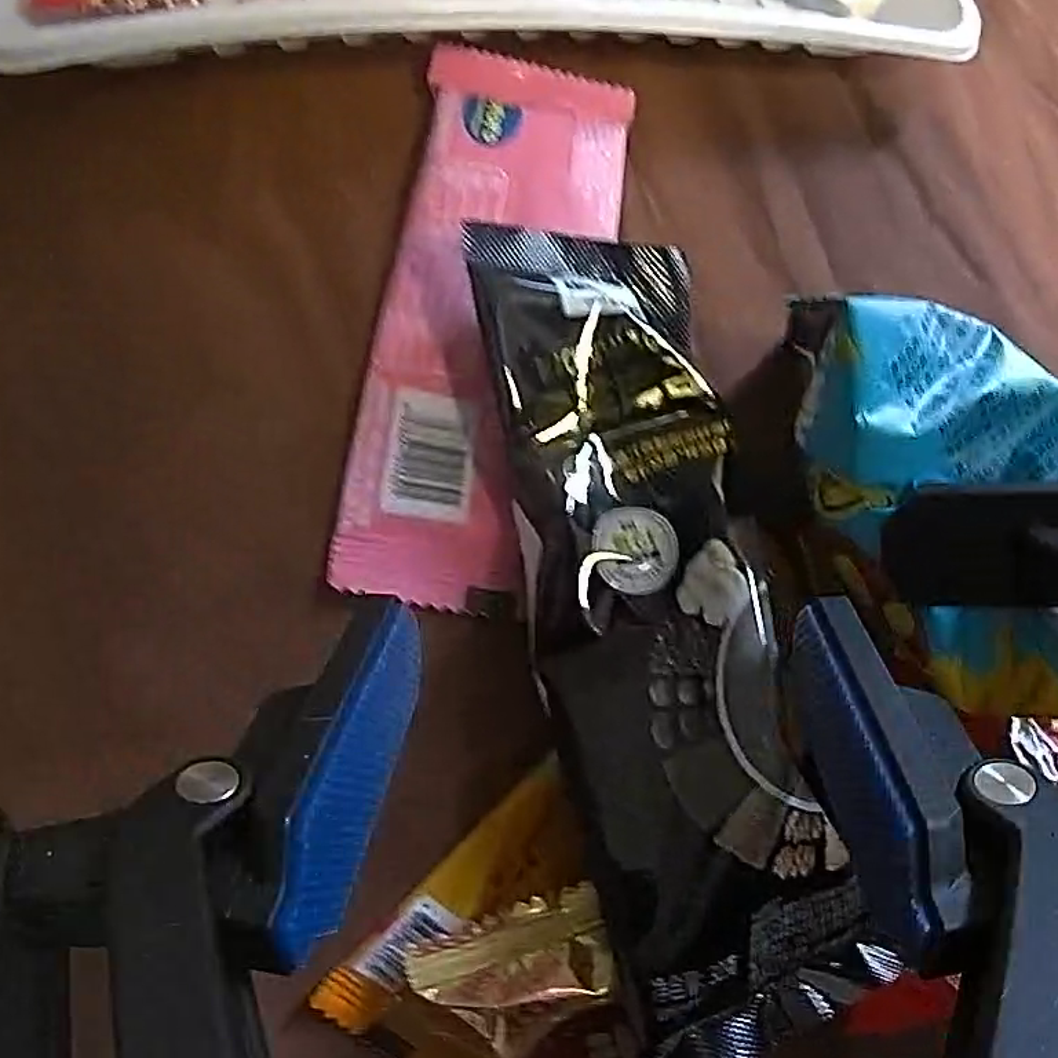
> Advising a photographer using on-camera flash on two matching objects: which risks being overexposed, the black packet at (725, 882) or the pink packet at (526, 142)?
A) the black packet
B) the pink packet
A)
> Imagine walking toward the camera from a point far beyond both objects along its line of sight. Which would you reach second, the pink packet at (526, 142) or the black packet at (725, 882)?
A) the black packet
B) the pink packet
A)
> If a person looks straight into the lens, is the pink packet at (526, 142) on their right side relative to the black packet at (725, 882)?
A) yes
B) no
A)
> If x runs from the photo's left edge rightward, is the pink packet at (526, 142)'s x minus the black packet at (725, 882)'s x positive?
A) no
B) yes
A)
